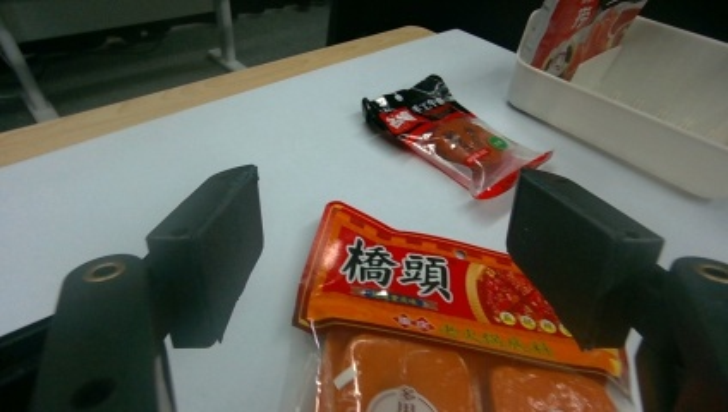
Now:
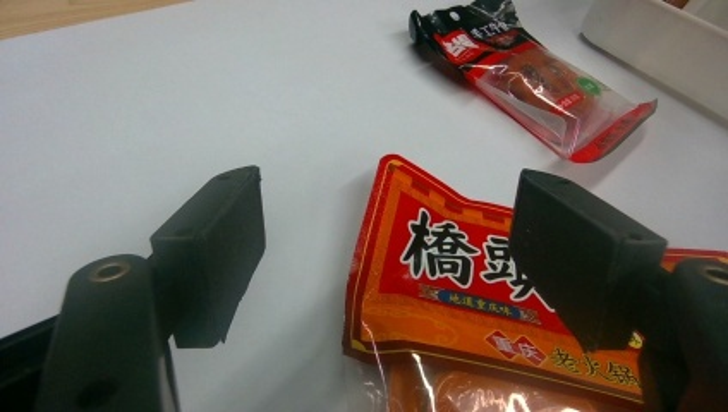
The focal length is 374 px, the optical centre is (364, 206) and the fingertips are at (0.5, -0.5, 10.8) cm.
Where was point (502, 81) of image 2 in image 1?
[429, 144]
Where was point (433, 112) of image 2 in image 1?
[377, 170]
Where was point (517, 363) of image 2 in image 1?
[410, 330]
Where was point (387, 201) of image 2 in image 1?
[330, 232]
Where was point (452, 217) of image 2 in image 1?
[382, 242]
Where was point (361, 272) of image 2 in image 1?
[309, 278]
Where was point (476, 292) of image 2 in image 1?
[392, 291]
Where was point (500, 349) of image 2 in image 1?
[401, 323]
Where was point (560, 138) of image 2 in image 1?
[471, 182]
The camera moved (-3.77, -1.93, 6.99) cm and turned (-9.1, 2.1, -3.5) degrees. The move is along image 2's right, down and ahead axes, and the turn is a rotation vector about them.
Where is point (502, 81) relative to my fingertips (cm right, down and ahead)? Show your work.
Match in image 1: (429, 144)
Lens distortion: small
Corrected for the turn = (429, 144) rotated by (9.1, -2.1, 3.5) degrees = (423, 85)
Parallax in x = 423 - 502 = -79 px
Pixels from centre = 423 - 364 = 59 px
Depth = (focal length * move right - pixels from centre * move ahead) / parallax = (374 * (-3.77) - 59 * 6.99) / (-79) = (-1409.98 - 412.41) / (-79) = -1822.39 / (-79) = 23.1 cm
Right of the camera = (x - centre x) * depth / focal length = (502 - 364) * 23.1 / 374 = 8.5 cm
Down from the camera = (y - centre y) * depth / focal length = (81 - 206) * 23.1 / 374 = -7.7 cm
Offset = (right, down, depth) - fingertips = (8.5, -7.7, 23.1) - (0.5, -0.5, 10.8) = (8.0, -7.2, 12.3) cm
Between the fingers? no
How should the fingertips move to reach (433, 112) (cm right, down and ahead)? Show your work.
Match in image 1: (377, 170)
Lens distortion: small
Corrected for the turn = (377, 170) rotated by (9.1, -2.1, 3.5) degrees = (368, 109)
Parallax in x = 368 - 433 = -65 px
Pixels from centre = 368 - 364 = 4 px
Depth = (focal length * move right - pixels from centre * move ahead) / parallax = (374 * (-3.77) - 4 * 6.99) / (-65) = (-1409.98 - 27.96) / (-65) = -1437.94 / (-65) = 22.1 cm
Right of the camera = (x - centre x) * depth / focal length = (433 - 364) * 22.1 / 374 = 4.1 cm
Down from the camera = (y - centre y) * depth / focal length = (112 - 206) * 22.1 / 374 = -5.6 cm
Offset = (right, down, depth) - fingertips = (4.1, -5.6, 22.1) - (0.5, -0.5, 10.8) = (3.6, -5.1, 11.3) cm
Between the fingers? no
